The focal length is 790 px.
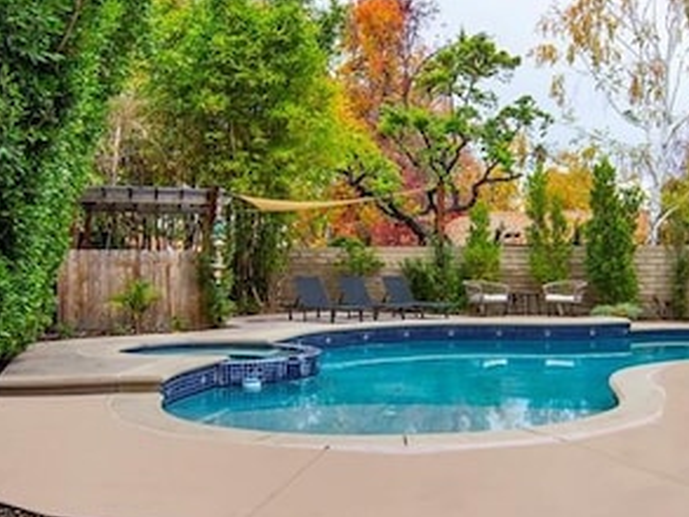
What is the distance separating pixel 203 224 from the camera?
41.5 ft

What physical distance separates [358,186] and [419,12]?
7369mm

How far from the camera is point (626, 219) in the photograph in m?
14.6

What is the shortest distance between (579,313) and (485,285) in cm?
174

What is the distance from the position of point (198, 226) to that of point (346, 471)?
32.2 ft

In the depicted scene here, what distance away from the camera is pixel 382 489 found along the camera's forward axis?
374 cm

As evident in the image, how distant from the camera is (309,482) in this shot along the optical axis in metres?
3.89

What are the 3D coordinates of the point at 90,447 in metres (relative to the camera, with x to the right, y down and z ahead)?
(-1.52, 1.13, 4.69)

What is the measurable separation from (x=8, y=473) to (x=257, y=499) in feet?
4.86

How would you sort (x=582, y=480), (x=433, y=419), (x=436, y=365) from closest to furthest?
1. (x=582, y=480)
2. (x=433, y=419)
3. (x=436, y=365)

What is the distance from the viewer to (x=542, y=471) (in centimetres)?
399

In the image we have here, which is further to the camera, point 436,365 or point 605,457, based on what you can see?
point 436,365

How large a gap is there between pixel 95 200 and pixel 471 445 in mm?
9143

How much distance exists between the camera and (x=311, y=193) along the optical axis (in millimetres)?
17488

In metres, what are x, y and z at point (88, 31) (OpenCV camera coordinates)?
(-1.76, -1.55, 5.43)

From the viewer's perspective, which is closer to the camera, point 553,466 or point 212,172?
point 553,466

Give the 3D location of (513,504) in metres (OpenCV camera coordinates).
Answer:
(0.74, 1.07, 3.47)

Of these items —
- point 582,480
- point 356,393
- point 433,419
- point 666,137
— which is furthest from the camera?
point 666,137

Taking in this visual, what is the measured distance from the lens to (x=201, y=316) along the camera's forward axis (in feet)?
40.9

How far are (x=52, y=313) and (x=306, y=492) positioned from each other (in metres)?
8.61

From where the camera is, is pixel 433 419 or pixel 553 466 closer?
pixel 553 466

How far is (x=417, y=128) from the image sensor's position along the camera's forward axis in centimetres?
1779

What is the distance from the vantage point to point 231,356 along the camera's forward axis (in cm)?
912
